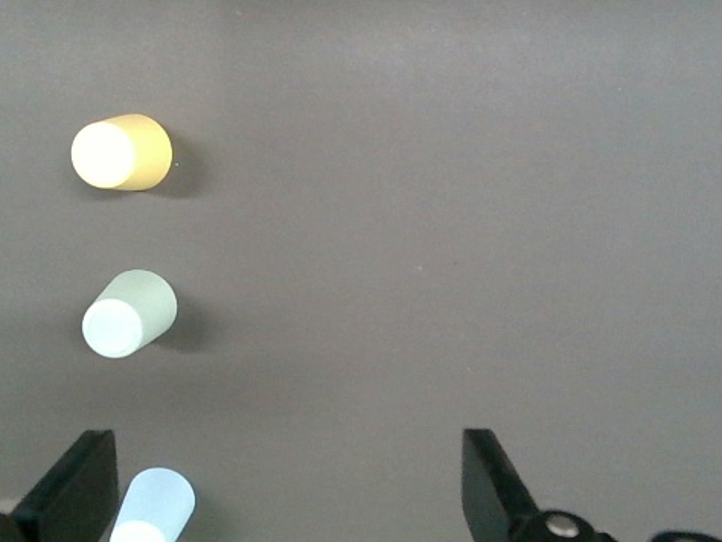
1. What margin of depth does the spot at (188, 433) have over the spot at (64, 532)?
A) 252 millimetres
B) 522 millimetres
B)
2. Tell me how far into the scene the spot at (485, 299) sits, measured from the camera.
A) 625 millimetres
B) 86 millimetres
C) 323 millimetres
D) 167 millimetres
A)
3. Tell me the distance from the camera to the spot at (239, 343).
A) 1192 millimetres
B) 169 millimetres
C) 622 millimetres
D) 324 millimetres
C)
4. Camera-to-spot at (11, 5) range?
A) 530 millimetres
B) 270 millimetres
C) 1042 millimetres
A)
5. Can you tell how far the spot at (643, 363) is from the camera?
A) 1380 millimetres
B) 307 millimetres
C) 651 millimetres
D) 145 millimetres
C)
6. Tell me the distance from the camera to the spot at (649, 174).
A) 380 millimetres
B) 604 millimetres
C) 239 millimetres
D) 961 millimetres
B)
